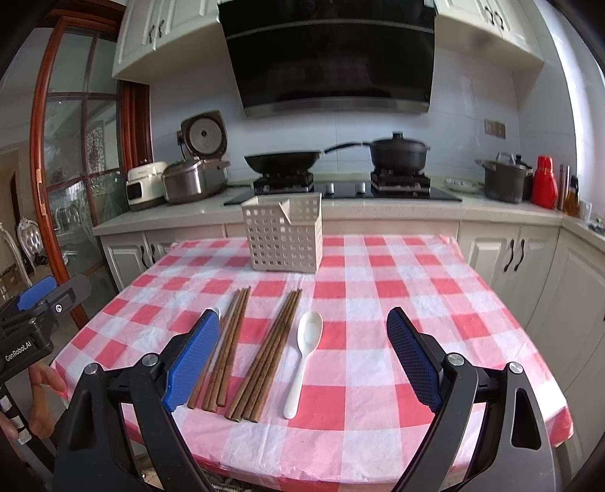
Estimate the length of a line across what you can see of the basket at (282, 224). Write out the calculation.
Physical size ≈ 16.3 cm
Opposite edges: (281, 194), (283, 270)
Apparent size = sqrt((283 - 281)^2 + (270 - 194)^2) = 76 px
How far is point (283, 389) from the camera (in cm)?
22.7
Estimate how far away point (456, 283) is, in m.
0.382
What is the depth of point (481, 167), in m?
0.993
